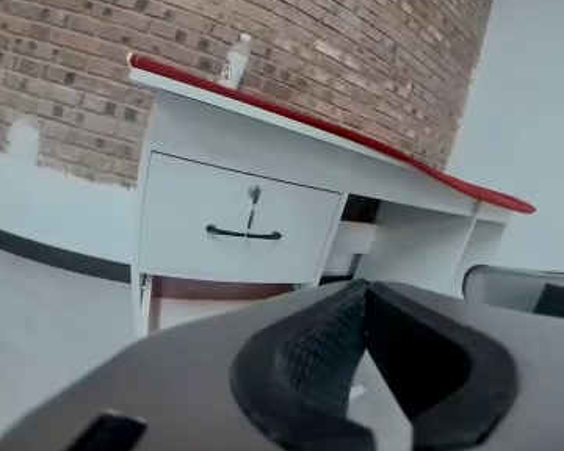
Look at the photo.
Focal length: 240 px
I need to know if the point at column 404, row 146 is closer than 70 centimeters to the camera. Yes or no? No.
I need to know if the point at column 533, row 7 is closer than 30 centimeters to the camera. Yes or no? No.
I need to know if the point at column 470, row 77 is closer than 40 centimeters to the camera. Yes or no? No.
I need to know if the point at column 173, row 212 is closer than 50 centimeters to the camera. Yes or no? Yes.
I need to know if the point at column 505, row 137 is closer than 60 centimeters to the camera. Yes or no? No.
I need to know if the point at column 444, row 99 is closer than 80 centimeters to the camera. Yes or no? No.
